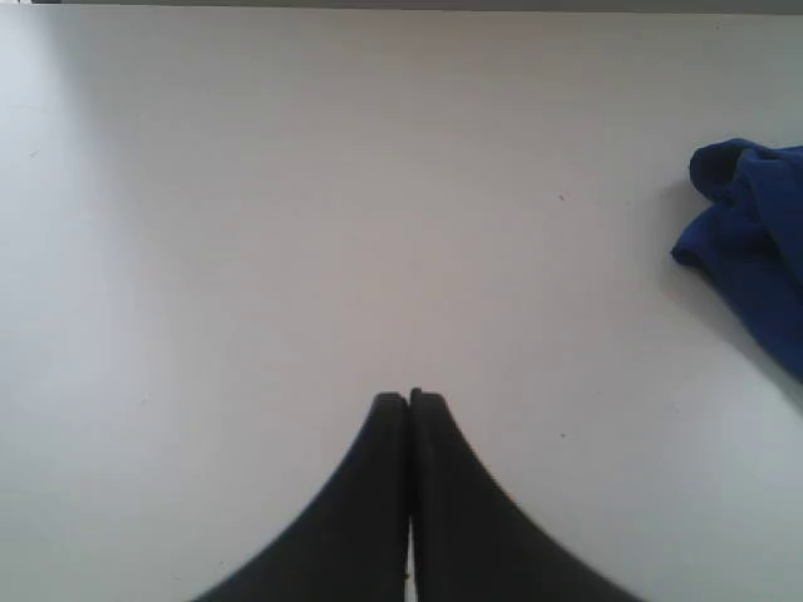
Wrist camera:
To grasp the blue towel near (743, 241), the jaws have to slide right.
The camera is separated from the blue towel by three hundred fifty-two millimetres.
